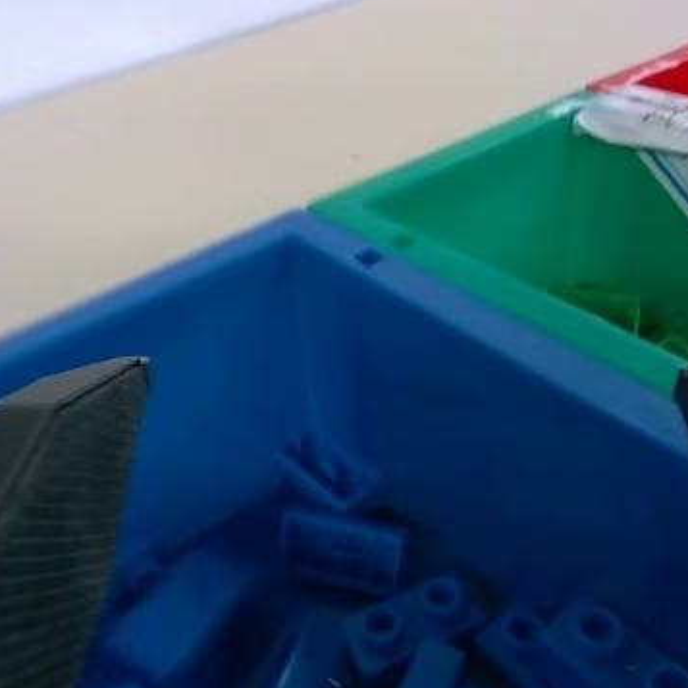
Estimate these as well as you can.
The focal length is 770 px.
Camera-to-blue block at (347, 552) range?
19.3 centimeters
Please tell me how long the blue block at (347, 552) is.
3.2 centimeters
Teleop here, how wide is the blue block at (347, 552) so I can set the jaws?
1.8 centimeters
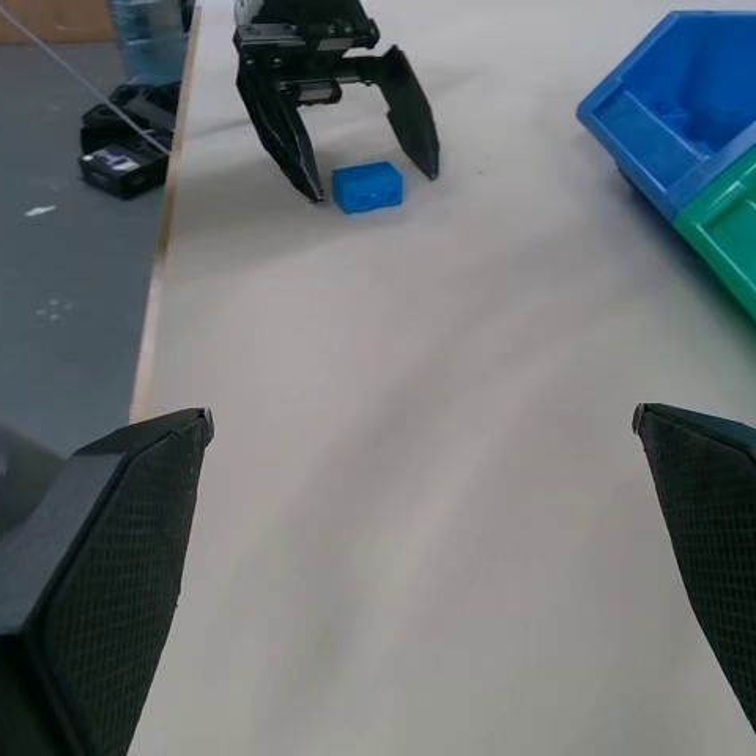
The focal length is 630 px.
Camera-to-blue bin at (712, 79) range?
33.1 centimeters
